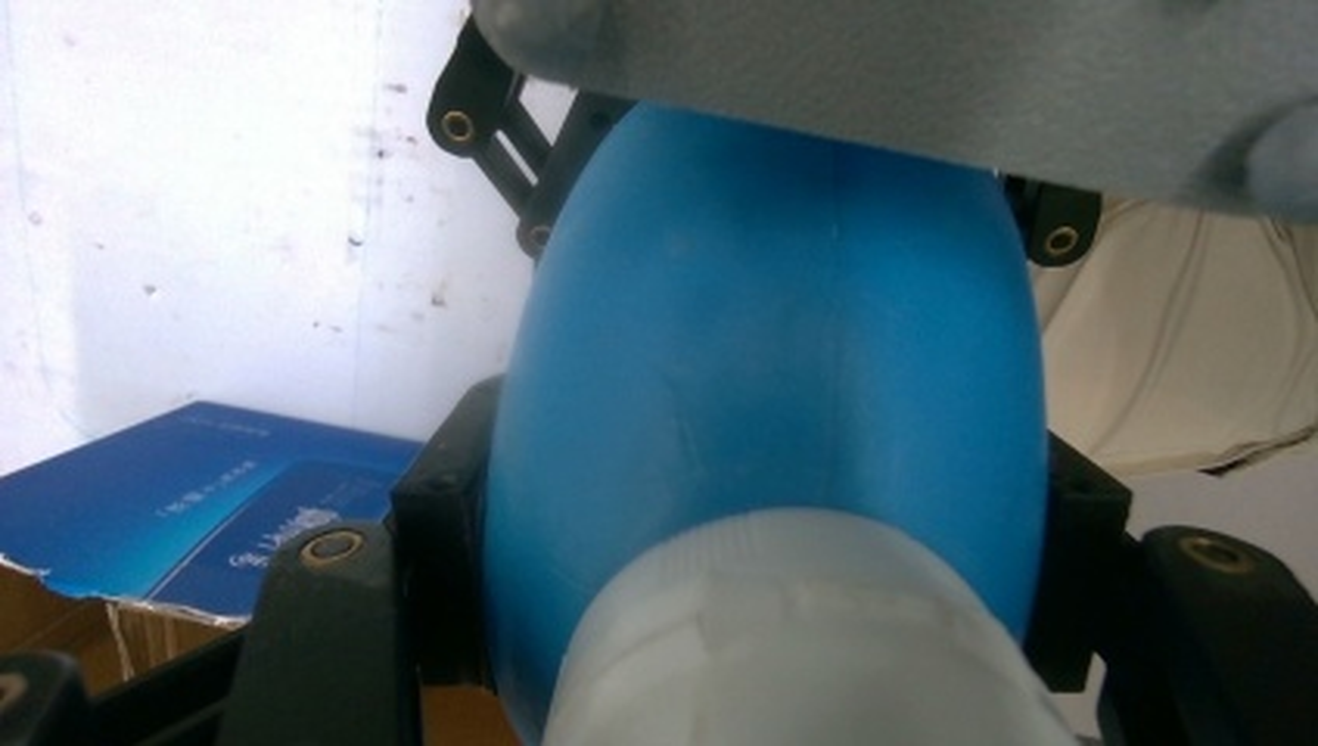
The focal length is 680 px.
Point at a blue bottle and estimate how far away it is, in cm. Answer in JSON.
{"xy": [775, 359], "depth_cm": 6.9}
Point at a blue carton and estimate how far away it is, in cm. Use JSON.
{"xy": [153, 517], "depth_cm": 26.2}
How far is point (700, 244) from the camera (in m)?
0.072
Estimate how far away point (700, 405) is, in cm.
6.9
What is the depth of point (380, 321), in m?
0.356
